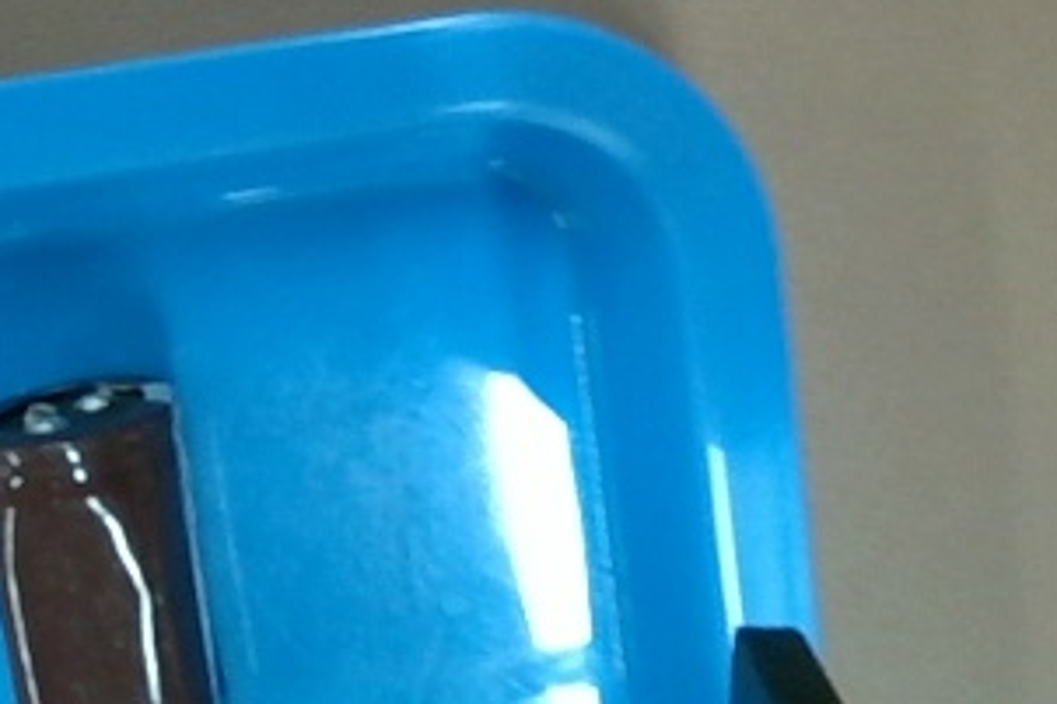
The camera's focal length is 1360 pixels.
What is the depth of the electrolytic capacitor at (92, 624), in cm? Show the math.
Physical span: about 2.6 cm
Edge pixels: (10, 640), (202, 604)
Span in the image = sqrt((202 - 10)^2 + (640 - 604)^2) = 195 px
Depth = focal length * physical span / span in the image = 1360 * 2.6 / 195 = 18.1 cm
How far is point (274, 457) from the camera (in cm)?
20.7
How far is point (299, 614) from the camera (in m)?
0.211
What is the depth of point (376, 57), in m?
0.168
